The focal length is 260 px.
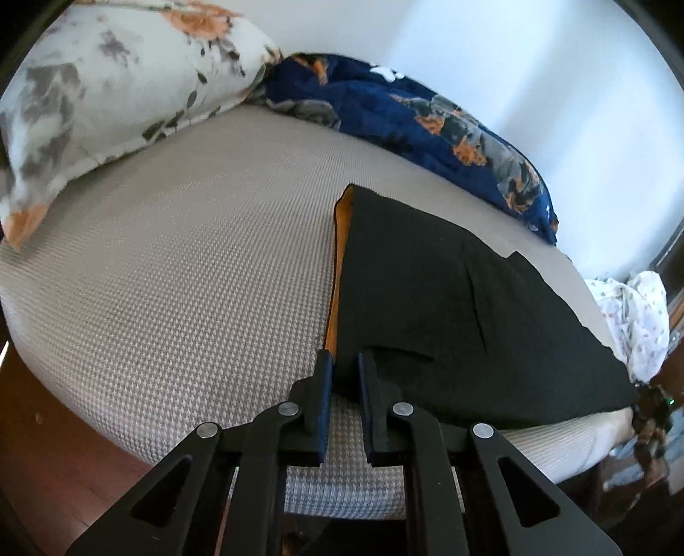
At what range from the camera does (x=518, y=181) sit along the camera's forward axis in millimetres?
479

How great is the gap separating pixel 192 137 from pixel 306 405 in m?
0.34

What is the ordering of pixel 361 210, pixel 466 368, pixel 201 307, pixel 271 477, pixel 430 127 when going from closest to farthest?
pixel 271 477
pixel 201 307
pixel 466 368
pixel 361 210
pixel 430 127

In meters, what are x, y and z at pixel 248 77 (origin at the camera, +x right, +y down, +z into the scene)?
(-0.167, -0.374, 0.328)

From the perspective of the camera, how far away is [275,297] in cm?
15.4

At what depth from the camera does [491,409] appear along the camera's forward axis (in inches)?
5.47

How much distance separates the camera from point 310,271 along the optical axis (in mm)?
178

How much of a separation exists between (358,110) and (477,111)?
0.37 meters

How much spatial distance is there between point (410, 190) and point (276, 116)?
0.913ft

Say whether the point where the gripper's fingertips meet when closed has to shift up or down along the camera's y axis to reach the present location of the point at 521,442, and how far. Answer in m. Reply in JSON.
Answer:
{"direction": "down", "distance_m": 0.079}

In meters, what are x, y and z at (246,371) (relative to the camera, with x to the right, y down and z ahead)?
(-0.047, 0.040, 0.118)

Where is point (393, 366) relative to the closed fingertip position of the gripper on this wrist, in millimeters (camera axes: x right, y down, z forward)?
(27, 6, 4)

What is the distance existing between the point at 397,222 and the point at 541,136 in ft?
2.36

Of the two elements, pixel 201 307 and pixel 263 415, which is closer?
pixel 263 415

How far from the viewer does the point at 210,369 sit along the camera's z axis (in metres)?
0.11

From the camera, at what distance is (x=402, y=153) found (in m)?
0.46

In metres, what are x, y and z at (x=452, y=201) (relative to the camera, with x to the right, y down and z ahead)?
(0.188, -0.152, 0.408)

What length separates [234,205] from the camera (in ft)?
0.63

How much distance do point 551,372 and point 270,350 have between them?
0.24 metres

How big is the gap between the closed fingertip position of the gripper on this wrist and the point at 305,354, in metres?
0.02

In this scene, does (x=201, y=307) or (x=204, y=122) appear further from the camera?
(x=204, y=122)

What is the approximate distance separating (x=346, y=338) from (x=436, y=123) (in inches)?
19.66

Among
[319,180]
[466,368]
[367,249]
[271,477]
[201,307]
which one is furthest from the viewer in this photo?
[319,180]

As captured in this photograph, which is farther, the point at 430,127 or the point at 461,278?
the point at 430,127

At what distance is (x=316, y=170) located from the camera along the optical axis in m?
0.29

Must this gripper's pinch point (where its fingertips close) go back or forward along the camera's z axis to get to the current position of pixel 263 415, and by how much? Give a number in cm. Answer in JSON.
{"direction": "back", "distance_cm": 5.9}

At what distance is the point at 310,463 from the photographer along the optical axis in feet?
0.21
